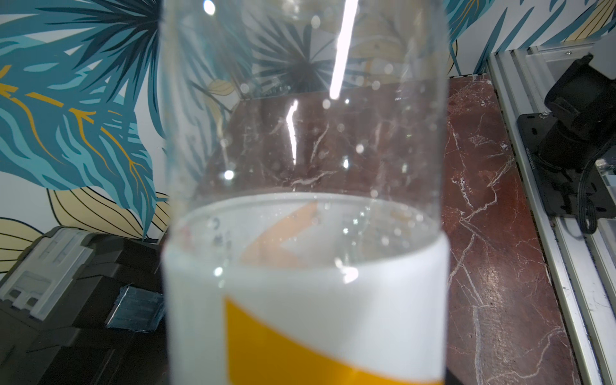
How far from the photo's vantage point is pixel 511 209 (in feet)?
1.123

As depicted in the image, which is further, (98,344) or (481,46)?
(481,46)

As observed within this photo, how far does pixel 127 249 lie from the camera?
29.9cm

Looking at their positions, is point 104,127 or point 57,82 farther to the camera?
point 104,127

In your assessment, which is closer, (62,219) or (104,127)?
(62,219)

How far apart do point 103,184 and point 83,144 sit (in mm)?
77

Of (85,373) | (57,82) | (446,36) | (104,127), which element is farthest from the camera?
(446,36)

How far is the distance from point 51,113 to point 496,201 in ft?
2.510

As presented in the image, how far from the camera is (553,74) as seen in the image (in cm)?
45.0

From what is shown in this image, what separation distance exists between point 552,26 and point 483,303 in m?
0.588

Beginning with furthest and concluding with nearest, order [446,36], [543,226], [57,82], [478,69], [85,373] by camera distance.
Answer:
[478,69] → [446,36] → [57,82] → [543,226] → [85,373]

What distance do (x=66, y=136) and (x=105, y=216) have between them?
152 mm

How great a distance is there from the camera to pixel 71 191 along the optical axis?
39.6cm

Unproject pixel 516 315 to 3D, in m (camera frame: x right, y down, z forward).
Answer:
(0.268, 0.150, 0.277)

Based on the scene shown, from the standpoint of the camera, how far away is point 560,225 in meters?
0.312

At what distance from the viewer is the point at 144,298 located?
0.308m

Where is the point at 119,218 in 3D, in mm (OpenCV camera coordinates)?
(-408, 56, 466)

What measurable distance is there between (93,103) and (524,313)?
2.543ft

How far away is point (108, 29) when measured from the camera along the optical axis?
1.441 feet

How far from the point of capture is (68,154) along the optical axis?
0.391 m

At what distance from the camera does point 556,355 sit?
0.250 meters

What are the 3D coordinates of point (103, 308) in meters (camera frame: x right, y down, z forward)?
(-0.259, 0.139, 0.273)

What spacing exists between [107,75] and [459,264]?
28.54 inches
